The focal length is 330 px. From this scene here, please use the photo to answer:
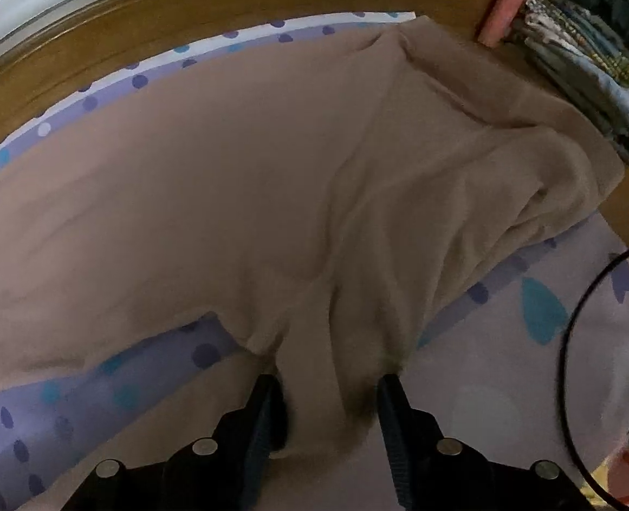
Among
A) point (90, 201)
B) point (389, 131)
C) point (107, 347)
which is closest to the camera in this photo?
point (107, 347)

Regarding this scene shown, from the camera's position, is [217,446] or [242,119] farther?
[242,119]

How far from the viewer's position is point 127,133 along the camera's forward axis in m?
0.195

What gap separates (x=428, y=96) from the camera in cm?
23.4

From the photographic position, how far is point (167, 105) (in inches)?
8.23

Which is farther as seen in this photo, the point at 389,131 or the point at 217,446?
the point at 389,131

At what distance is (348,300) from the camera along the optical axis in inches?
6.58

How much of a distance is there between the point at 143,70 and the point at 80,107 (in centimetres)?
6.1

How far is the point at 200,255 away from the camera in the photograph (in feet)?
0.521

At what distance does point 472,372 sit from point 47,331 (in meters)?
0.226

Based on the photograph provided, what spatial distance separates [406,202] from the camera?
0.188 metres

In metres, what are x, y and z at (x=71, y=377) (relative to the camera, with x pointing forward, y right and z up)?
(0.127, -0.124, -0.056)

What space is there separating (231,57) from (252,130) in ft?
0.338

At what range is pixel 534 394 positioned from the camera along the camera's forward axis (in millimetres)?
144

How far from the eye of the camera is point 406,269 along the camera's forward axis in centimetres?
17.0

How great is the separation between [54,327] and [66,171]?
0.359 ft

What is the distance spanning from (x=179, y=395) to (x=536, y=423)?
0.609ft

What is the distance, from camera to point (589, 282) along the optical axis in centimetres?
17.6

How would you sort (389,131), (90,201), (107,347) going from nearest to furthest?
(107,347), (90,201), (389,131)

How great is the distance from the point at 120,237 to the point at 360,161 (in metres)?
0.147

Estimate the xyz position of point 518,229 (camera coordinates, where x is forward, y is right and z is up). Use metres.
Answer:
(0.183, 0.128, 0.021)

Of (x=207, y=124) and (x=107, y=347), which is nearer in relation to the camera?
(x=107, y=347)

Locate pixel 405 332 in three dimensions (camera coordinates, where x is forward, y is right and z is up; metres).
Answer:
(0.155, 0.044, -0.037)
